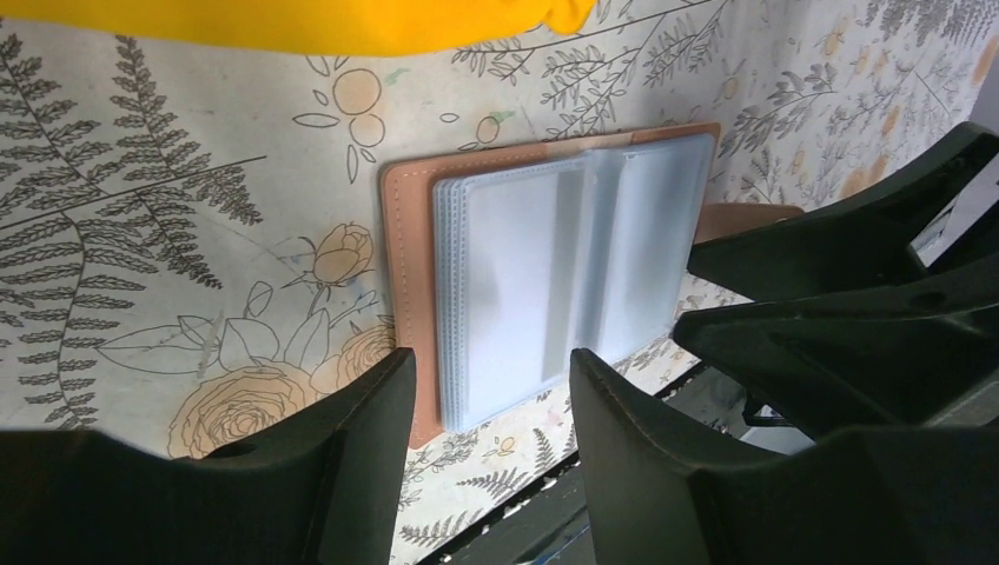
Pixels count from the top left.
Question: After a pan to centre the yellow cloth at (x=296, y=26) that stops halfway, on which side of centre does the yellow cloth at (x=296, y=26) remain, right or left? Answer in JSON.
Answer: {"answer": "left"}

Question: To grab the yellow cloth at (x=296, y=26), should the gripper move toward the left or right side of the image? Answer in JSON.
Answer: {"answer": "left"}

